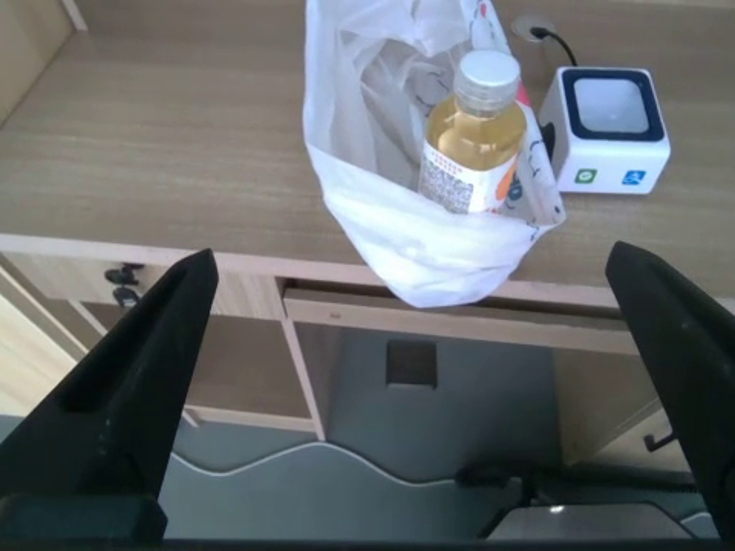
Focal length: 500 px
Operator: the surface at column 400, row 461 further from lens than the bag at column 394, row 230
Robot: yes
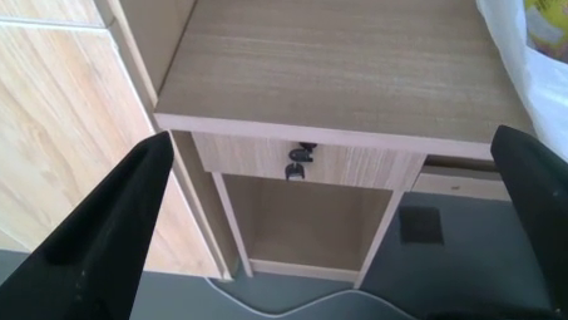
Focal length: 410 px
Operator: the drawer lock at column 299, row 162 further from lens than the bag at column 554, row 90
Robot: yes
